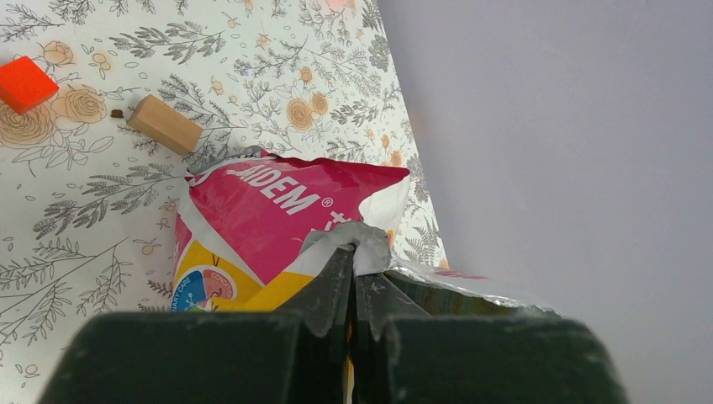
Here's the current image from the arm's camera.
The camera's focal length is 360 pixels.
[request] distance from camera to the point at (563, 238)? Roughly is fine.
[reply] 60 cm.
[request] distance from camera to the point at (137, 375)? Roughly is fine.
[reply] 3 cm.
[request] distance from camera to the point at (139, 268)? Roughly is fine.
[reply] 30 cm.
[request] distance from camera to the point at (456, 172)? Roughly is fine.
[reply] 66 cm.
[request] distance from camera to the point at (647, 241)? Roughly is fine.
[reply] 53 cm.
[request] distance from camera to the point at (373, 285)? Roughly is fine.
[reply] 10 cm.
